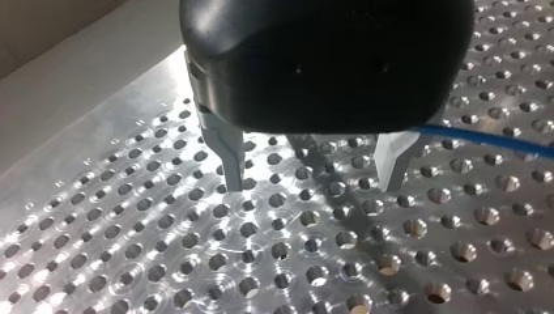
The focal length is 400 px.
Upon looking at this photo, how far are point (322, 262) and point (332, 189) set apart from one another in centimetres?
3.9

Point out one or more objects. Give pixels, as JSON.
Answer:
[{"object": "cable", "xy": [484, 138]}]

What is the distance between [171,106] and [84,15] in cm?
241.1

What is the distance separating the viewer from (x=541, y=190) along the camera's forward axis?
16.4cm

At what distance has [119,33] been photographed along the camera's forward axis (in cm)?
211.5

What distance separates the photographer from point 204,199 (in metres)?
0.203

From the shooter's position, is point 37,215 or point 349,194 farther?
point 37,215

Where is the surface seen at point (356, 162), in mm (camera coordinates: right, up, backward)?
(37, 3, -197)

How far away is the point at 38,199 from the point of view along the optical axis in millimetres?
232

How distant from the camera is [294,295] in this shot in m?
0.158

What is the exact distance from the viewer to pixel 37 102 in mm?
1782

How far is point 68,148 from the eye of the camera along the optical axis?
259 mm

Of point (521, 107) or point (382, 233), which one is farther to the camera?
point (521, 107)

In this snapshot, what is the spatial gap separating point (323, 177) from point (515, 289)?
0.091 metres

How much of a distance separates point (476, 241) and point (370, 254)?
0.041 metres

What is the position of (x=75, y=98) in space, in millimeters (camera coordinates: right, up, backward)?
(-899, 308, -1736)

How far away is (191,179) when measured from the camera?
0.706ft

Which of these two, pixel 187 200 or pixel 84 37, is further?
pixel 84 37
